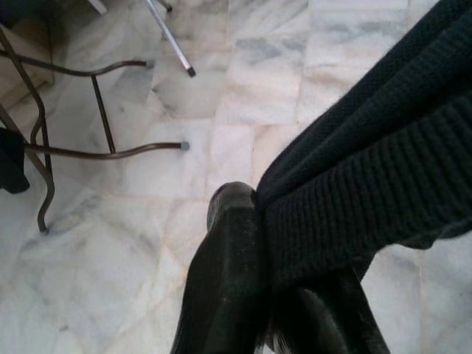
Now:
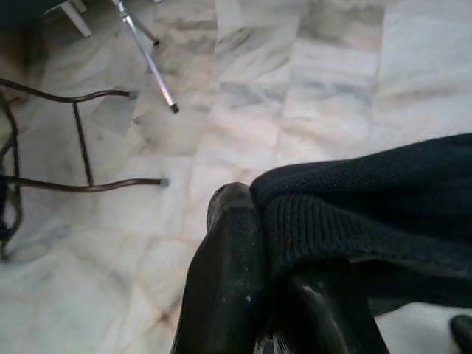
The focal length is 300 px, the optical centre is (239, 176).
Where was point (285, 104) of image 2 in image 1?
[307, 52]
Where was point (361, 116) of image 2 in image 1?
hidden
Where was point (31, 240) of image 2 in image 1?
[66, 211]
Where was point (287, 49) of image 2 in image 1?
out of view
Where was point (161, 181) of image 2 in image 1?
[181, 145]
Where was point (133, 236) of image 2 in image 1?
[159, 200]
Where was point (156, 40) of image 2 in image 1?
[169, 7]
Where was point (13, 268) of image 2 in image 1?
[52, 237]
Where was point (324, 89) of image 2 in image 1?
[348, 30]
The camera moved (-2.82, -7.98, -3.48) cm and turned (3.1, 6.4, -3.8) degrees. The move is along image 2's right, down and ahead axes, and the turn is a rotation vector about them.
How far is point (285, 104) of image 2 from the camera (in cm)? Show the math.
In image 1: (307, 52)
Lens distortion: small
Corrected for the turn = (307, 52) rotated by (-3.1, -6.4, 3.8) degrees = (279, 76)
Shift in y = 76 − 104 = -28 px
Pixels from centre = 76 − 176 = -100 px
Depth = (focal length × move down − pixels from centre × move ahead) / shift = (300 × (-7.98) − (-100) × (-3.48)) / (-28) = (-2394 − 348) / (-28) = -2742 / (-28) = 97.9 cm
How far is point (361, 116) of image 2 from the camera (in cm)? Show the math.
In image 1: hidden, so can't triangulate
Estimated depth ≈ 90.5 cm
